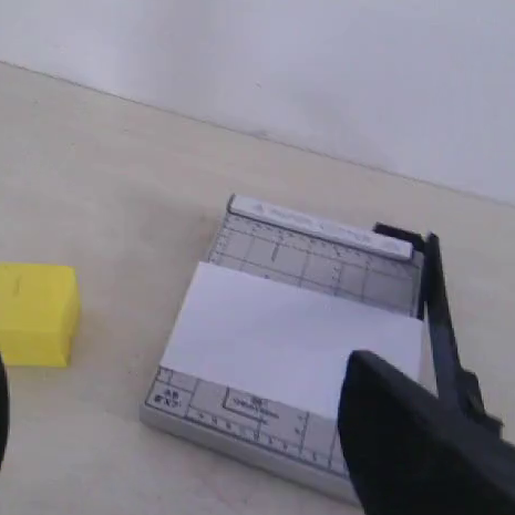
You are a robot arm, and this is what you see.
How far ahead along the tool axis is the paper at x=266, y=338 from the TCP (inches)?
10.6
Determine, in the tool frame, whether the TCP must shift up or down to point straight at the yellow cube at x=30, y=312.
down
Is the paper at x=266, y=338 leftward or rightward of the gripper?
right
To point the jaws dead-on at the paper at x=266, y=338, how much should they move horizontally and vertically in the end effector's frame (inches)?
2.8 to the right, then 5.7 down
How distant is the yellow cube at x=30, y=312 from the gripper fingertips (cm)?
31.1
